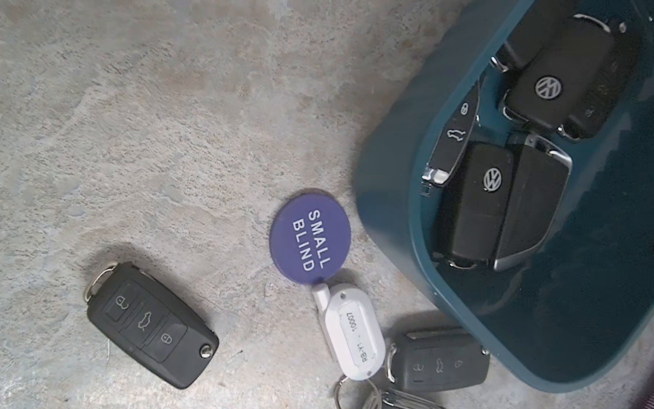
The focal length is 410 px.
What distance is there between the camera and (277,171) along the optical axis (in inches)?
8.28

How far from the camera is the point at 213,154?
0.194m

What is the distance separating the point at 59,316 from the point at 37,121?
3.36 inches

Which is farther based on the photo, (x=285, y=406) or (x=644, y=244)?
(x=644, y=244)

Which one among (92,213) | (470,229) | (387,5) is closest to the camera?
(92,213)

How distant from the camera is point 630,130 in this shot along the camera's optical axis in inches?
11.94

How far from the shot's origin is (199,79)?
7.30 inches

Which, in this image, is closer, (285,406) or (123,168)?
(123,168)

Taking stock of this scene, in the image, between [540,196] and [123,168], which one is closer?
[123,168]

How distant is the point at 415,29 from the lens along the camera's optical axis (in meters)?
0.237

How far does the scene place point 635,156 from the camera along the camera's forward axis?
0.293 meters

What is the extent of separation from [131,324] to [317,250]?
0.102 metres

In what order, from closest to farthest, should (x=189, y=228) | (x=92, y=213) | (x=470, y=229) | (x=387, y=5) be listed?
1. (x=92, y=213)
2. (x=189, y=228)
3. (x=387, y=5)
4. (x=470, y=229)

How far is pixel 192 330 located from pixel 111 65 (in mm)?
121

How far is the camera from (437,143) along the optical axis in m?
0.228

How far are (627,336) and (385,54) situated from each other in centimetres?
18.0

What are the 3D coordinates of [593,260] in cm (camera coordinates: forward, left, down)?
(27.3, -14.8, 3.0)

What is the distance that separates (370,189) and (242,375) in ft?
0.379

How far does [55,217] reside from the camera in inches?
6.42

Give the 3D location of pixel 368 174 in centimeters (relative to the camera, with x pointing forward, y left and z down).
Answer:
(21.1, -1.8, -1.4)

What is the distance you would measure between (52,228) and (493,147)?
0.231 meters

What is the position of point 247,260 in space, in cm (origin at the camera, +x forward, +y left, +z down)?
(20.9, 4.3, 2.8)

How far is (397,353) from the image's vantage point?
0.251 metres
